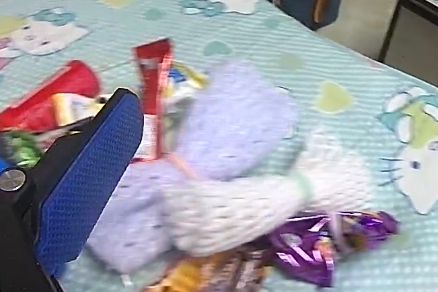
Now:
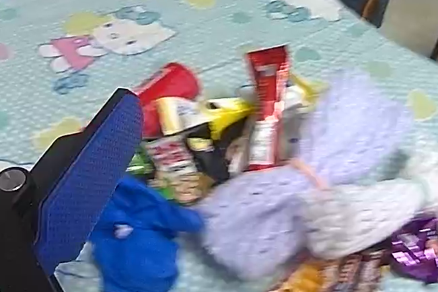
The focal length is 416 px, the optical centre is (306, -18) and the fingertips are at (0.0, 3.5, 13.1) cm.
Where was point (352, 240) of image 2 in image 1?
[214, 237]
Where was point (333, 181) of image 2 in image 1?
[209, 176]
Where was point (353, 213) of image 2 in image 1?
[207, 209]
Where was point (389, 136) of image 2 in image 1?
[271, 129]
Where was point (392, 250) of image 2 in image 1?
[275, 250]
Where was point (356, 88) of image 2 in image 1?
[240, 80]
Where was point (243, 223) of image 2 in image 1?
[111, 216]
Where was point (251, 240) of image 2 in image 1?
[118, 233]
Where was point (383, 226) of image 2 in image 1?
[248, 224]
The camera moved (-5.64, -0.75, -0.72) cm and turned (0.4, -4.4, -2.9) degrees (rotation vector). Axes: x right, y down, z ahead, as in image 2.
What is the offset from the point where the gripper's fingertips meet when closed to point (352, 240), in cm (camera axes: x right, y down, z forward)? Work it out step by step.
In image 1: (214, 237)
Lens distortion: too large to triangulate
Depth ≈ 16.6 cm
Right of the camera ≈ 2.2 cm
Down from the camera ≈ 12.1 cm
From the fingertips = (right, down, depth) - fingertips = (2.2, 12.1, 16.6) - (0.0, 3.5, 13.1) = (2.2, 8.6, 3.5) cm
Between the fingers? no
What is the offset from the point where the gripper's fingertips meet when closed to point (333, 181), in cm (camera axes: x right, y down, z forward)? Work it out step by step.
In image 1: (209, 176)
Lens distortion: too large to triangulate
Depth ≈ 20.7 cm
Right of the camera ≈ 1.5 cm
Down from the camera ≈ 10.8 cm
From the fingertips = (right, down, depth) - fingertips = (1.5, 10.8, 20.7) - (0.0, 3.5, 13.1) = (1.5, 7.3, 7.6) cm
Between the fingers? no
